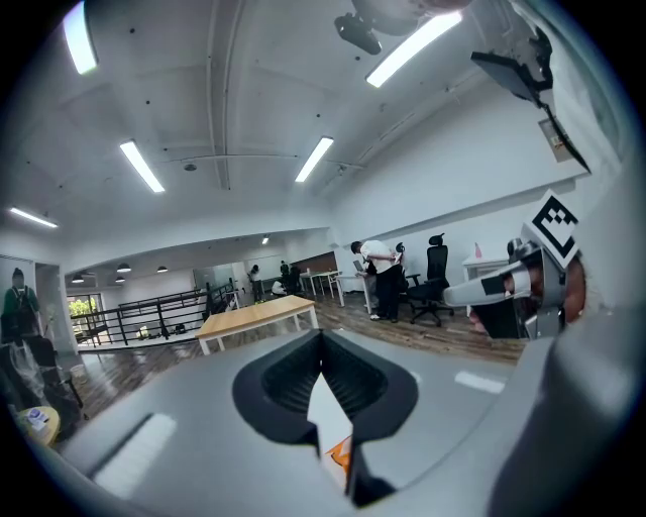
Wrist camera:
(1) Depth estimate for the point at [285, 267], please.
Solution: roughly 458 centimetres
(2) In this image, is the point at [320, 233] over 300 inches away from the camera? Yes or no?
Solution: no
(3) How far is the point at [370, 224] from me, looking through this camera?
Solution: roughly 283 centimetres
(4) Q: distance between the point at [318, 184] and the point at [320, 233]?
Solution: roughly 145 centimetres
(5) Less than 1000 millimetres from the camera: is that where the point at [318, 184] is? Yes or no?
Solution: no
